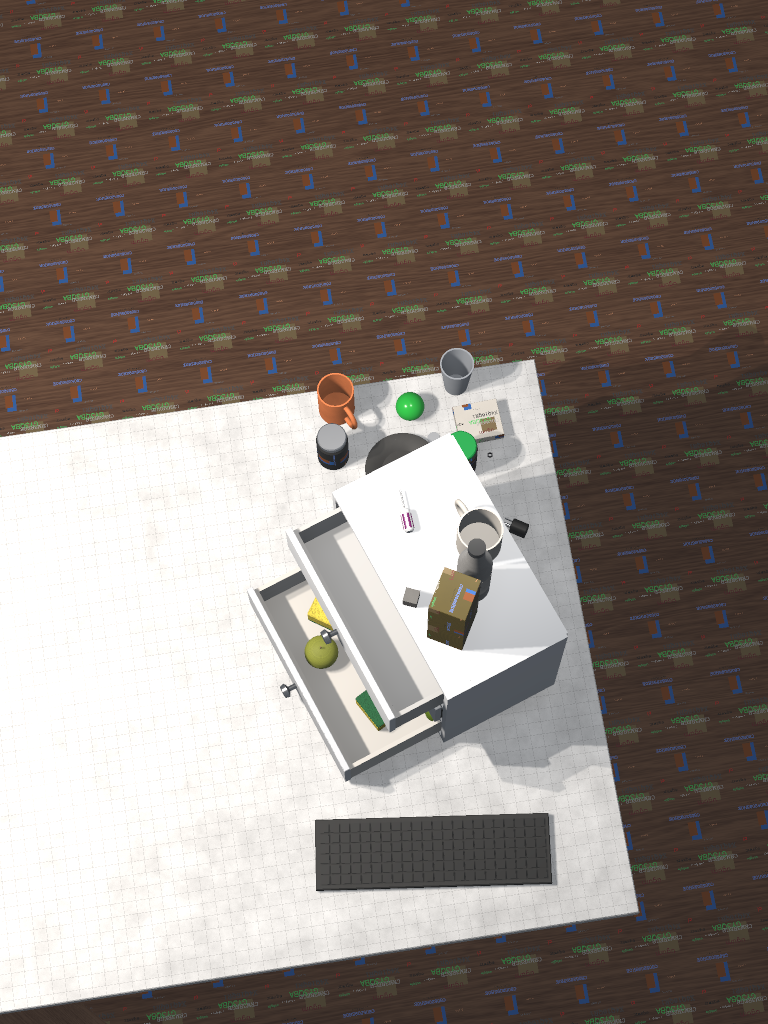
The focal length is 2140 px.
1. Please report the distance between the lens and the box @ (479, 420). Measure in meters. Round it.
~4.2 m
2. Is distance camera to the block @ (411, 597) smaller than 2 m? (yes/no)
no
3. what is distance of the screwdriver @ (406, 518) to the camera
Measure in meters. Round it.
~3.8 m
4. What's the camera's distance to the cup @ (456, 370) in meters? Round it.
~4.2 m
5. Checking: how far is the block @ (411, 597) from the box @ (479, 420) in meters? Round it.
~0.6 m
6. Looking at this photo, what's the depth of point (254, 80) in meters? Round it.
~5.3 m
7. need distance the cup @ (456, 370) to the screwdriver @ (406, 518)
Measure in meters. Round it.
~0.6 m
8. In terms of distance from the camera, does point (342, 728) exceed point (302, 381)? (yes/no)
no
